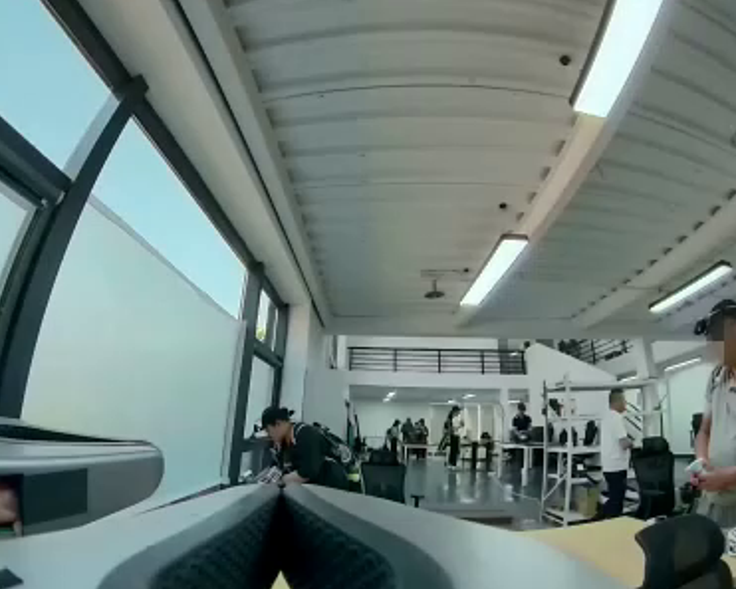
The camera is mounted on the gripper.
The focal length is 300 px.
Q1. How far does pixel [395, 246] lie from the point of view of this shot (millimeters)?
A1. 2815 mm or so.

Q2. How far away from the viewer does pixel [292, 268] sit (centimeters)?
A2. It's about 258.0 cm away.

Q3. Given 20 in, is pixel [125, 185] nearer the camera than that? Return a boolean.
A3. False

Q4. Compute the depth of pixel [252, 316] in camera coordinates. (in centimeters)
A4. 222.5 cm from the camera.

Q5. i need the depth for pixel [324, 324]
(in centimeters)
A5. I'd say 413.4 cm.

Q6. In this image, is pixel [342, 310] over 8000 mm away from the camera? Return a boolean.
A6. False

